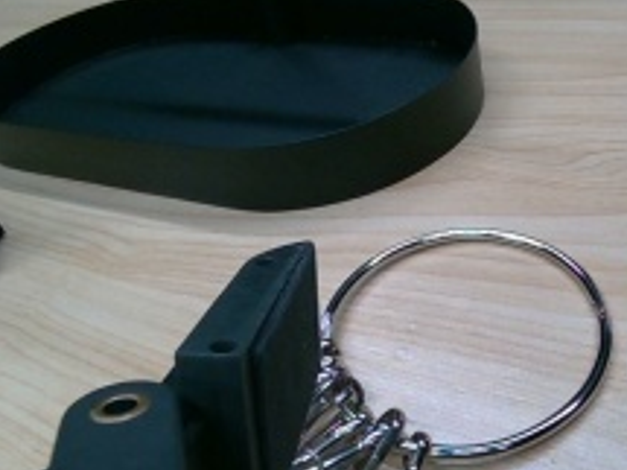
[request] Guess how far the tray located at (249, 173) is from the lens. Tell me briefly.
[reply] The tray located at (249, 173) has a depth from the camera of 252 mm.
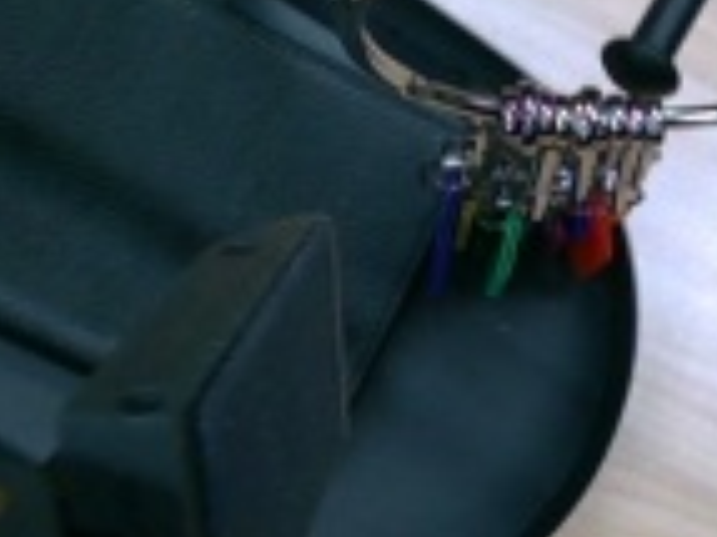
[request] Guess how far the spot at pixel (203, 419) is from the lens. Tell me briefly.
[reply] The spot at pixel (203, 419) has a depth from the camera of 73 mm.
